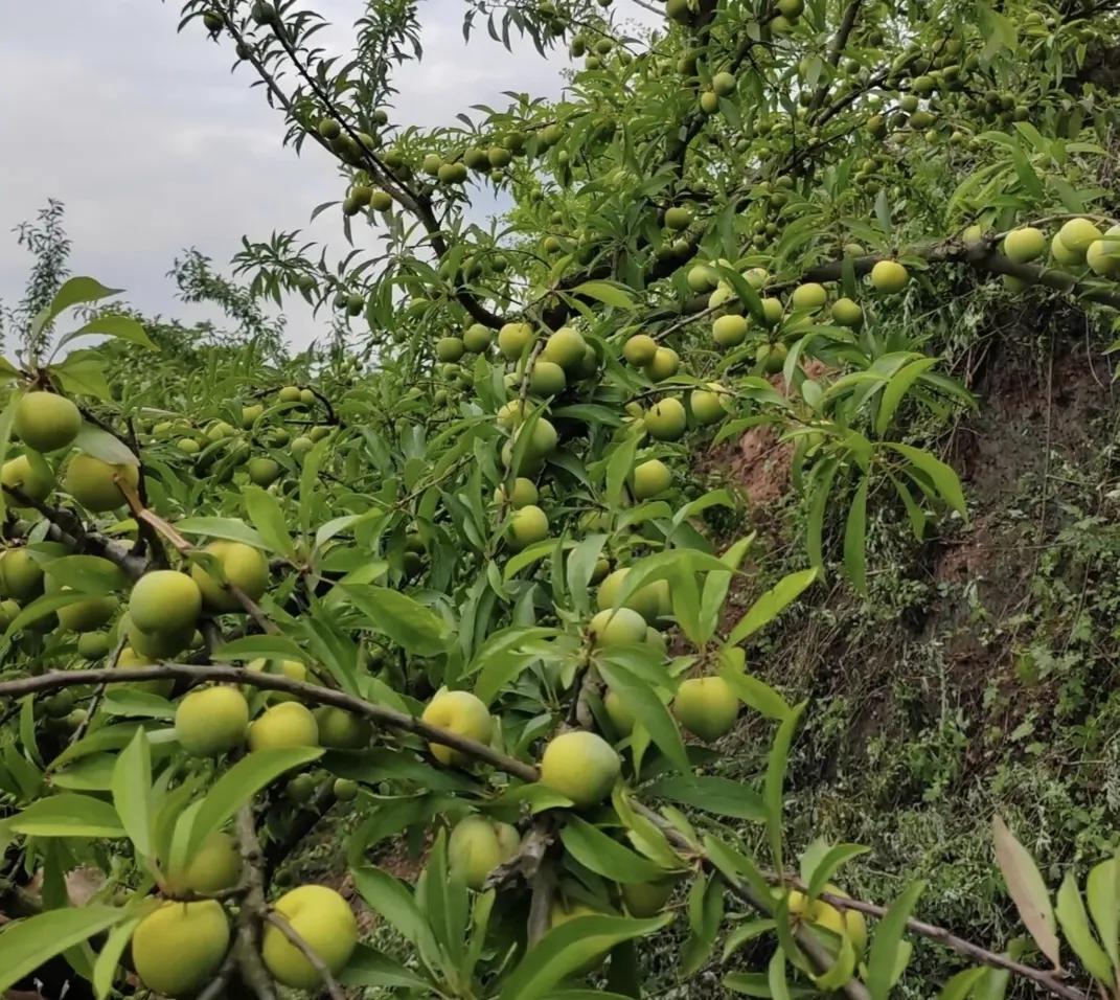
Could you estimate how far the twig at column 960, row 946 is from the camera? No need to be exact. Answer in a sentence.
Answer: The distance from the camera to the twig at column 960, row 946 is 0.63 meters.
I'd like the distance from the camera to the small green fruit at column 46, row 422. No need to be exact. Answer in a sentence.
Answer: By my estimate, the small green fruit at column 46, row 422 is 0.70 meters from the camera.
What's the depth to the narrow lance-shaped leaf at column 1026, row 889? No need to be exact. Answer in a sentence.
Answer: The camera is separated from the narrow lance-shaped leaf at column 1026, row 889 by 0.64 meters.
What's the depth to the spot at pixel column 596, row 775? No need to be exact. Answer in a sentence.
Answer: The spot at pixel column 596, row 775 sits 0.66 meters from the camera.
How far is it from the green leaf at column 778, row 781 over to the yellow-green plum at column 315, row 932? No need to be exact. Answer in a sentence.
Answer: The distance from the green leaf at column 778, row 781 to the yellow-green plum at column 315, row 932 is 0.23 meters.
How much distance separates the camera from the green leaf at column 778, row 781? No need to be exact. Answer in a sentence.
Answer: The distance between the lens and the green leaf at column 778, row 781 is 0.64 meters.
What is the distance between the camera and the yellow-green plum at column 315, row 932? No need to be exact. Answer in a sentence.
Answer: Relative to the camera, the yellow-green plum at column 315, row 932 sits at a depth of 0.61 meters.
